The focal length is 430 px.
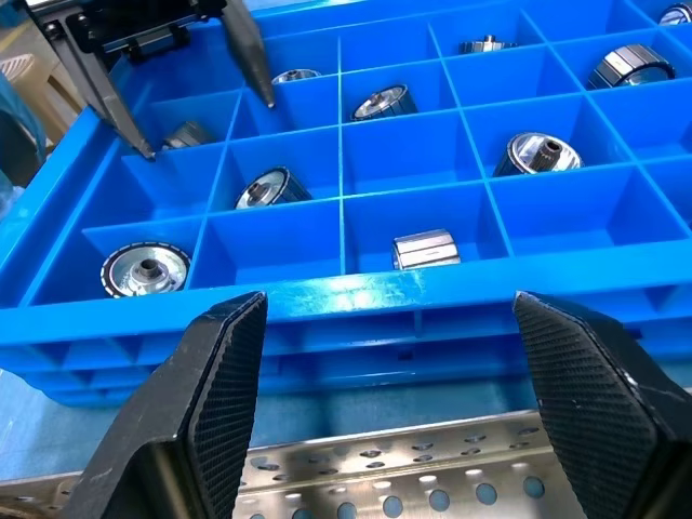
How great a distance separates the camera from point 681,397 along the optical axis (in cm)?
6.2

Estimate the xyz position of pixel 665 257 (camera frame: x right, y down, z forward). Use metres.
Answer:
(0.081, -0.001, 0.105)

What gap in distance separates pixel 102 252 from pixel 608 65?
24.0cm

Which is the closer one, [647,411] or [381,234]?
[647,411]

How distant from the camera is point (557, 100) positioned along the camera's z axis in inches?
7.09

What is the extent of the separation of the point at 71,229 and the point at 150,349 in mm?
67

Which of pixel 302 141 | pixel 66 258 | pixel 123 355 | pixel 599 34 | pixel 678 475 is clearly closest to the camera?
pixel 678 475

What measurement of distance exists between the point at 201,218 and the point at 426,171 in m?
0.10

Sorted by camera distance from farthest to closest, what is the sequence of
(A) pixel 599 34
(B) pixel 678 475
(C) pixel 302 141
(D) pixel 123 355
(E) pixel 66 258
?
(A) pixel 599 34, (C) pixel 302 141, (E) pixel 66 258, (D) pixel 123 355, (B) pixel 678 475

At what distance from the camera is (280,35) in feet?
0.79

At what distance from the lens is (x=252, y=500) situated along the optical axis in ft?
0.45

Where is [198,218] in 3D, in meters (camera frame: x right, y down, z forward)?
(-0.054, -0.016, 0.163)

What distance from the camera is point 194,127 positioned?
0.22 meters

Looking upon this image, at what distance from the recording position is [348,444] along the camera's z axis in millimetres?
115

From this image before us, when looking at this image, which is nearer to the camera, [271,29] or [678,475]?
[678,475]

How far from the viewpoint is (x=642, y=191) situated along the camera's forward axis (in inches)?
5.84

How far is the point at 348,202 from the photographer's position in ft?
0.53

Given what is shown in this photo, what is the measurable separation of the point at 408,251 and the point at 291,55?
0.16 meters

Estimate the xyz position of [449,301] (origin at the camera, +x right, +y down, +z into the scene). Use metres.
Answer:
(0.027, 0.010, 0.106)

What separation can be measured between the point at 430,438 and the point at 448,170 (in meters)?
0.13

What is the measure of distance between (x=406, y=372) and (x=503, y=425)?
0.04 metres

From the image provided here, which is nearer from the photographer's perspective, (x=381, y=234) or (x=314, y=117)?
(x=381, y=234)

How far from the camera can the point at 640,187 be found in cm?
14.9
